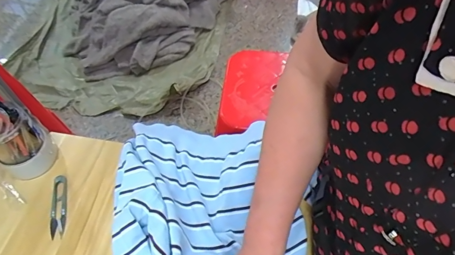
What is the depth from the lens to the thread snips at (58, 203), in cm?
55.4
